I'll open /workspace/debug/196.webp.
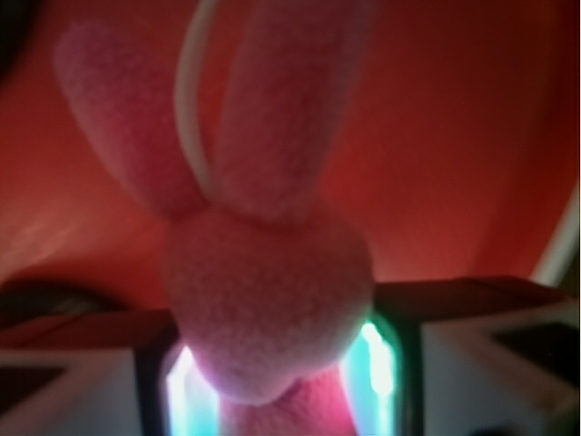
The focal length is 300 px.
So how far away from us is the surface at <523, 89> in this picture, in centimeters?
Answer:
9 centimetres
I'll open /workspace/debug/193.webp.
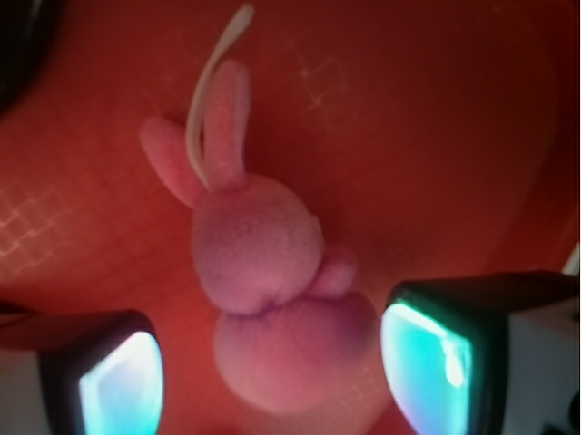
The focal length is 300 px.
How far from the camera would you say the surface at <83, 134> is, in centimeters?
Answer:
8 centimetres
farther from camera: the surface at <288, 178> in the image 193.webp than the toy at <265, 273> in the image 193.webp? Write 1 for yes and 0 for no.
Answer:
1
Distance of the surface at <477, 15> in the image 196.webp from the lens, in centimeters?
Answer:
8 centimetres
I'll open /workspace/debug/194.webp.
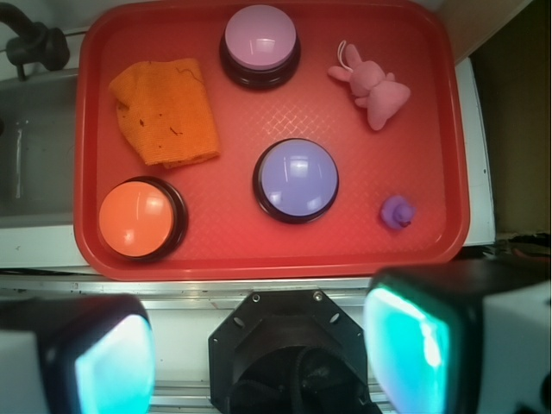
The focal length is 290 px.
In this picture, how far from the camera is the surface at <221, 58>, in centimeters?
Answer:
29 centimetres
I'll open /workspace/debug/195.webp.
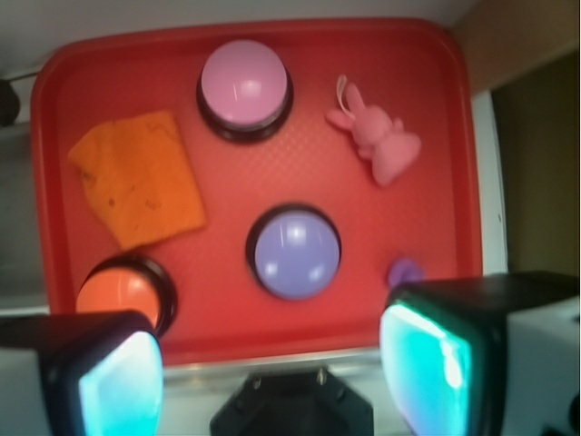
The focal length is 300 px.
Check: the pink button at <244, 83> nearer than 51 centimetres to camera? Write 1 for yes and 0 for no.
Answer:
1
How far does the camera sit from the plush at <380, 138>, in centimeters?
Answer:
25 centimetres
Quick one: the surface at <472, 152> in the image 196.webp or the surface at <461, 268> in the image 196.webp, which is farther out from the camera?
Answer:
the surface at <461, 268> in the image 196.webp
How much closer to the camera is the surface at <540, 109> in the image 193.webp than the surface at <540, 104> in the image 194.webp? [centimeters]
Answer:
15 centimetres
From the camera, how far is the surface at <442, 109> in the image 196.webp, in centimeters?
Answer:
10 centimetres
